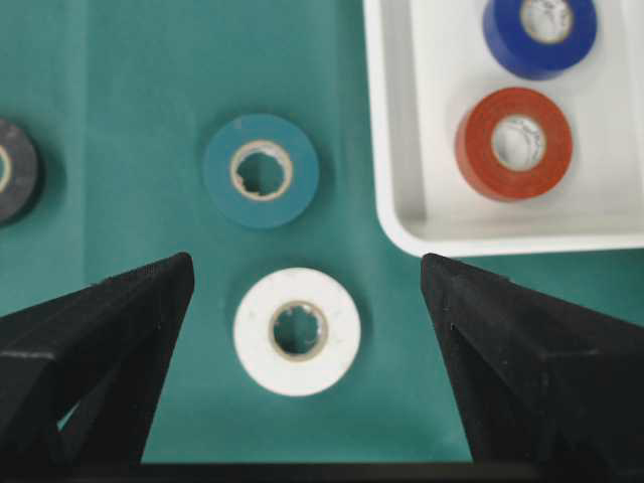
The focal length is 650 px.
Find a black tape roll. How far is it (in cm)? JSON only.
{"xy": [18, 160], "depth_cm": 37.2}
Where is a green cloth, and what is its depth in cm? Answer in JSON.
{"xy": [122, 88], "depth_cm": 40.1}
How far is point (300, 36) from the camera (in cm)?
42.1
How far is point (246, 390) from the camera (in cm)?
39.1
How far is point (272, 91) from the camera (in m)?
0.414
